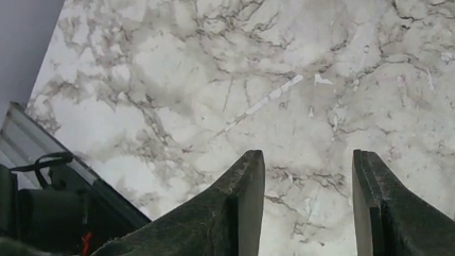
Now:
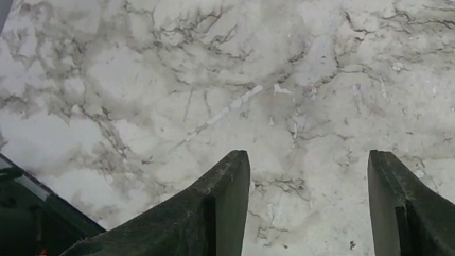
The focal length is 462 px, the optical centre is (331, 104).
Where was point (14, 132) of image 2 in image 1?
[66, 117]
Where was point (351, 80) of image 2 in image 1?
[396, 70]
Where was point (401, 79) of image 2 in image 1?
[450, 70]
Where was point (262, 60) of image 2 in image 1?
[303, 48]
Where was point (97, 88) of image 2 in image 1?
[141, 76]
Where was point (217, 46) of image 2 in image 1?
[259, 34]
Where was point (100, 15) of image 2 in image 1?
[146, 3]
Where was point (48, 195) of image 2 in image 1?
[95, 180]
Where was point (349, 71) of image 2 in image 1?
[394, 61]
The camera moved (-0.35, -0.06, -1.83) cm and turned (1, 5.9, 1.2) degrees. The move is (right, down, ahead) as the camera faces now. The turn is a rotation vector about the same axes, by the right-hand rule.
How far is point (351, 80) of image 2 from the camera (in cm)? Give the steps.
Same point in image 1: (396, 70)
Lens distortion: small
Without the rotation = (396, 70) rotated by (-1, -5.9, -1.2) degrees = (347, 78)
Disparity in x = 347 - 351 = -4 px, too small to triangulate
Estimated depth ≈ 33.1 cm
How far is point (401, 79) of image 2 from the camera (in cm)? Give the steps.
Same point in image 1: (450, 70)
Lens distortion: small
Without the rotation = (450, 70) rotated by (-1, -5.9, -1.2) degrees = (400, 77)
Disparity in y = 77 - 79 = -2 px, too small to triangulate
Estimated depth ≈ 31.2 cm
